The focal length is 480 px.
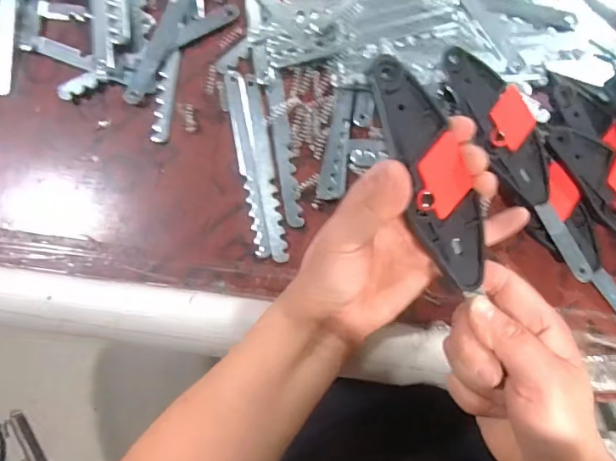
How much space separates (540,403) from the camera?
0.722ft

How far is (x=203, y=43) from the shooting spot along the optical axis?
16.26 inches

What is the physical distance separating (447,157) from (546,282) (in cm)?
16.1

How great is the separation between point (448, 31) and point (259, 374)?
0.287 m

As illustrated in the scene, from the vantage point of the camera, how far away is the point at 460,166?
25.0 cm

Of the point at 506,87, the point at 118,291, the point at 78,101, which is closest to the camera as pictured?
the point at 506,87

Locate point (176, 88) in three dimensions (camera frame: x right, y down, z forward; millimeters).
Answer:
(-97, -107, 408)

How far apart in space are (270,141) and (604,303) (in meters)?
0.284

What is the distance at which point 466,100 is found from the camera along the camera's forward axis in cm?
34.1

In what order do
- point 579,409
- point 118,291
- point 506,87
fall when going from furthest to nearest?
point 118,291 > point 506,87 > point 579,409

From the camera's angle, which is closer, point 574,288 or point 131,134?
point 574,288

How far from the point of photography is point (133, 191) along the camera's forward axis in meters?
0.404

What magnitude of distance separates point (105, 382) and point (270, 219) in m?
0.913

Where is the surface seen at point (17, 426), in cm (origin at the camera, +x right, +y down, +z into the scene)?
(-60.0, 42.2, 108.5)

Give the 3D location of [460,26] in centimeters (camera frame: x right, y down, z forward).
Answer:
(11.9, -15.4, 37.3)

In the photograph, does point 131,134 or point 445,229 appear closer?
point 445,229

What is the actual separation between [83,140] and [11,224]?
0.275ft

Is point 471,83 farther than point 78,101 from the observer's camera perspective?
No

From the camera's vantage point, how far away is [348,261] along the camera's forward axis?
0.876ft

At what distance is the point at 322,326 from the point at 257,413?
66 millimetres

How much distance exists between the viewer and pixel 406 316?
0.349 metres

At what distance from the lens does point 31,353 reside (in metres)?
1.107

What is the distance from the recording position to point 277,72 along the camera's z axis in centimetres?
40.0
